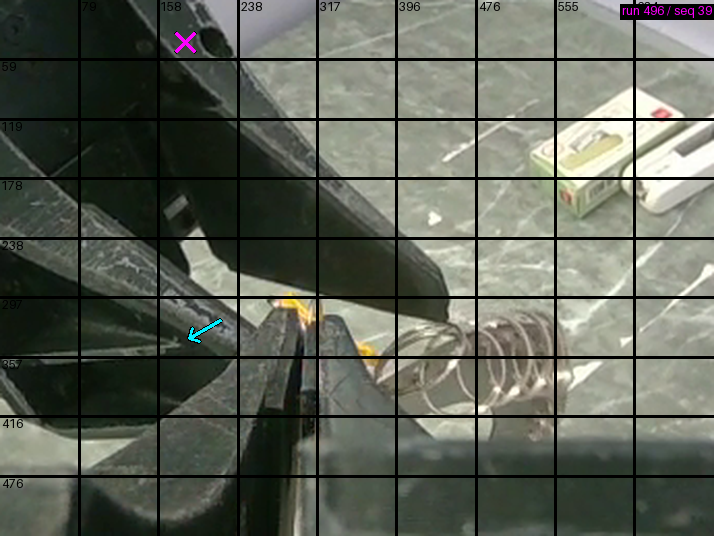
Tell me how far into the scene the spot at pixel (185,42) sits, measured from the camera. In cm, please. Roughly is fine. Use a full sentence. The estimated depth of the spot at pixel (185,42) from the camera is 18 cm.
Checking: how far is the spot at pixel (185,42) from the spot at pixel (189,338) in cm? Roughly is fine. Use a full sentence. The real-world distance between the spot at pixel (185,42) and the spot at pixel (189,338) is approximately 7 cm.
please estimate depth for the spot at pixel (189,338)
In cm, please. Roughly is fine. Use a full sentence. The spot at pixel (189,338) has a depth from the camera of 17 cm.
